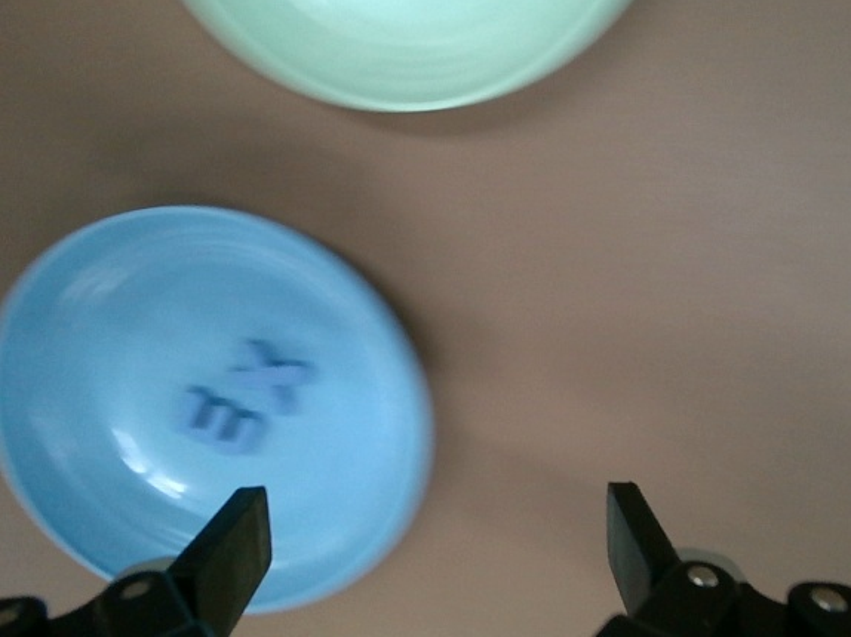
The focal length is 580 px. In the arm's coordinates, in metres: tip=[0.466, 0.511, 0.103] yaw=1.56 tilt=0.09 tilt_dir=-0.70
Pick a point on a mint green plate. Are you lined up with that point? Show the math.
Mint green plate: pixel (380, 18)
Going straight down, the gripper lands at: (464, 371)
Gap right in the image ≈ -0.032 m
Gap up in the image ≈ 0.153 m
Image right, in the arm's axes = (cos(yaw), sin(yaw)) = (cos(1.56), sin(1.56)) = (0.011, 1.000)
Image up, in the arm's axes = (-sin(yaw), cos(yaw)) = (-1.000, 0.011)
Move = gap right × image right + gap up × image up = -0.032 × (0.011, 1.000) + 0.153 × (-1.000, 0.011) = (-0.153, -0.030) m
Target = tip + move = (0.466, 0.511) + (-0.153, -0.030) = (0.313, 0.481) m
Distance to move = √((-0.153)² + (-0.030)²) = 0.156 m
Lined up (within 0.02 m)? 0.156 ≥ 0.02, so no
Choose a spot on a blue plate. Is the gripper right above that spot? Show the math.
Blue plate: pixel (196, 354)
Going straight down, the gripper lands at: (464, 371)
Gap right in the image ≈ -0.127 m
Gap up in the image ≈ 0.008 m
Image right, in the arm's axes = (cos(yaw), sin(yaw)) = (cos(1.56), sin(1.56)) = (0.011, 1.000)
Image up, in the arm's axes = (-sin(yaw), cos(yaw)) = (-1.000, 0.011)
Move = gap right × image right + gap up × image up = -0.127 × (0.011, 1.000) + 0.008 × (-1.000, 0.011) = (-0.009, -0.127) m
Target = tip + move = (0.466, 0.511) + (-0.009, -0.127) = (0.457, 0.384) m
Distance to move = √((-0.009)² + (-0.127)²) = 0.127 m
Lined up (within 0.02 m)? 0.127 ≥ 0.02, so no
